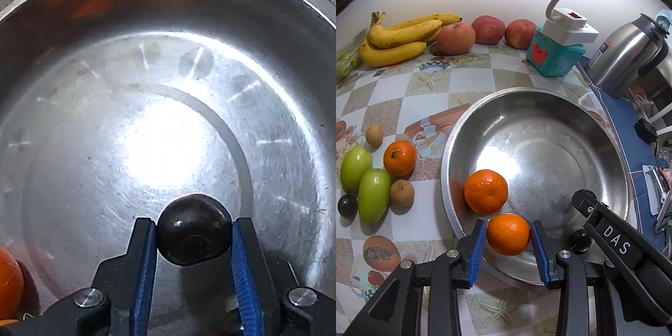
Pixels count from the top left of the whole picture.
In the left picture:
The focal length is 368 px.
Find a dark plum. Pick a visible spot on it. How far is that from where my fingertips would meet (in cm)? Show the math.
Where the fingertips would meet: at (192, 236), depth ≈ 12.9 cm
Dark plum: at (194, 229), depth ≈ 11.7 cm
Forward = object depth - fingertip depth = 11.7 - 12.9 = -1.2 cm
Right of the fingertips ≈ 0.1 cm
Down from the fingertips ≈ -0.6 cm
Total distance = √(forward² + right² + down²) = √((-1.2)² + 0.1² + (-0.6)²) = 1.3 cm
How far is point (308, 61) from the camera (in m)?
0.15
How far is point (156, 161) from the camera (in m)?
0.17
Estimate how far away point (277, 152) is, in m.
0.15
